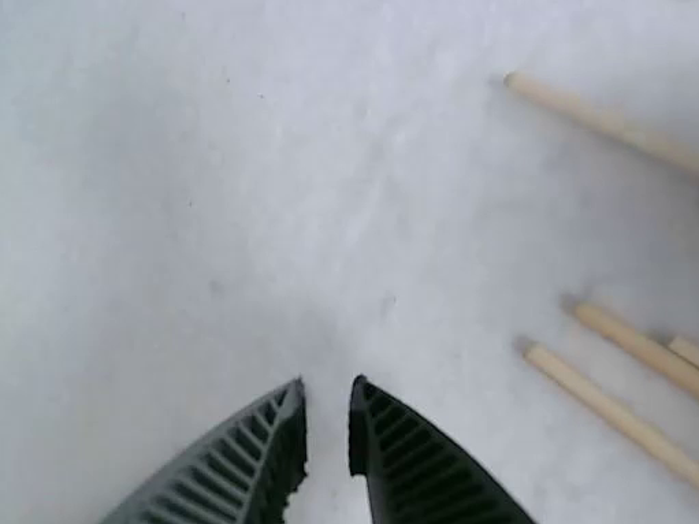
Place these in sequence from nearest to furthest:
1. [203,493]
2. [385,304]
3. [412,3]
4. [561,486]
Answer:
1. [203,493]
2. [561,486]
3. [385,304]
4. [412,3]

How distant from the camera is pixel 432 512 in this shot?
0.304ft

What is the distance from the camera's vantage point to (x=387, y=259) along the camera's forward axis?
172 mm

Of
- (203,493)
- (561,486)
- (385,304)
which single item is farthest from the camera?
(385,304)

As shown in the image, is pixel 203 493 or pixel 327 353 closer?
pixel 203 493

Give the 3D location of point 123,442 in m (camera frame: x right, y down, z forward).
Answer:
(-0.065, 0.052, 0.175)

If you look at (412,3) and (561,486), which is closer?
(561,486)

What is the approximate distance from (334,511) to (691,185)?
4.85 inches

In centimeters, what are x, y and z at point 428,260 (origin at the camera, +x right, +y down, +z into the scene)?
(2.2, 0.0, 16.9)

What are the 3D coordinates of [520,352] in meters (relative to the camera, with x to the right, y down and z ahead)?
(0.044, 0.023, 0.159)

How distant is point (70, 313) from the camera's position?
0.622ft

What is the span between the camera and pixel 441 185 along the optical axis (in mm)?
174

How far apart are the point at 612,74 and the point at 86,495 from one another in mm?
187

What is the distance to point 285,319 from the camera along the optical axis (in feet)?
0.572

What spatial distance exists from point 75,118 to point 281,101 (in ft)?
0.236

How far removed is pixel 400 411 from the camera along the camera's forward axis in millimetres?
120

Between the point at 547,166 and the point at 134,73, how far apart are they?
135 millimetres

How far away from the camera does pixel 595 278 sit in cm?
15.9

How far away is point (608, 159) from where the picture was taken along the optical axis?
16.6cm

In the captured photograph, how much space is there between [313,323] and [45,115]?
0.120 metres

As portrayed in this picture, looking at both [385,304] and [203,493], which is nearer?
[203,493]

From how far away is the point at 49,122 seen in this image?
0.209 metres

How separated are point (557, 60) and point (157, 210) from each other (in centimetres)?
12.5
